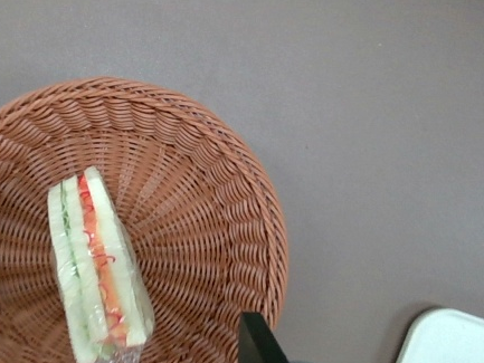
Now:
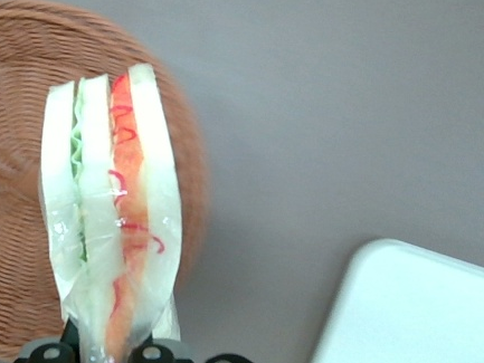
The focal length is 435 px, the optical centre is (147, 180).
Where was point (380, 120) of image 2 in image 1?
[438, 194]
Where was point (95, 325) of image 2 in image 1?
moved
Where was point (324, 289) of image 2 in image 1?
[383, 356]
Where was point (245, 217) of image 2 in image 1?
[309, 286]
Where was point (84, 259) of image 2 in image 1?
moved
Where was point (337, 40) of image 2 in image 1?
[399, 119]
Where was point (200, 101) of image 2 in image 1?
[269, 173]
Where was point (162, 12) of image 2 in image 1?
[235, 87]
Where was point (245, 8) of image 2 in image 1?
[314, 86]
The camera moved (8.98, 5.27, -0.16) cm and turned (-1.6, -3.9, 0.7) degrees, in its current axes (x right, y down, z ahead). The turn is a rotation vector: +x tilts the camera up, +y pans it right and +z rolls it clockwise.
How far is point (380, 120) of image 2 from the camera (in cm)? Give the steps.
In image 1: (438, 194)
Lens distortion: small
Corrected for the turn = (438, 194) rotated by (1.6, 3.9, -0.7) degrees = (483, 178)
Disparity in x = 483 - 380 = 103 px
Pixels from centre = 483 - 147 = 336 px
Depth = (focal length * move right - pixels from centre * move ahead) / disparity = (435 * 8.98 - 336 * (-0.16)) / 103 = (3906.3 - (-53.76)) / 103 = 3960.06 / 103 = 38.4 cm
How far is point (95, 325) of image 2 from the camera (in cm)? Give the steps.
In image 1: it moved, so can't triangulate
Estimated depth ~ 12.5 cm
